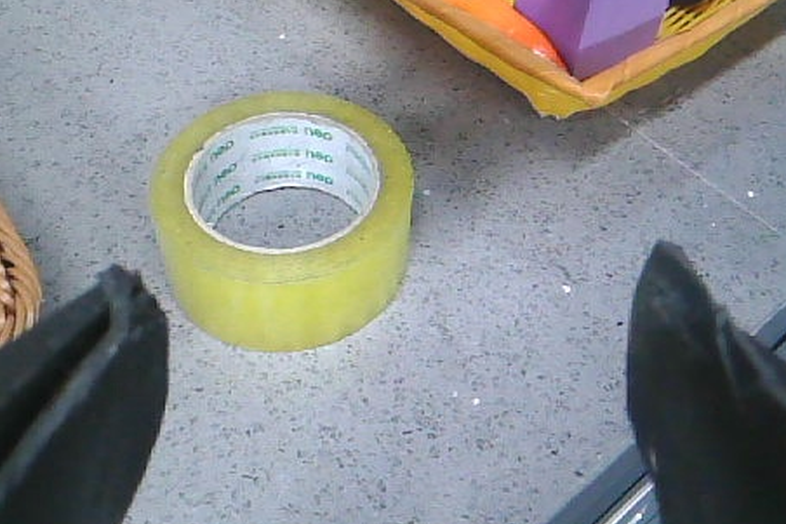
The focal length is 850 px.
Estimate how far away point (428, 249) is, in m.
0.400
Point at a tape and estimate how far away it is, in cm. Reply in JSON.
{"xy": [254, 296], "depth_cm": 33.1}
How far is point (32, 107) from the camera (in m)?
0.454
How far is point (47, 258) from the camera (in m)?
0.385
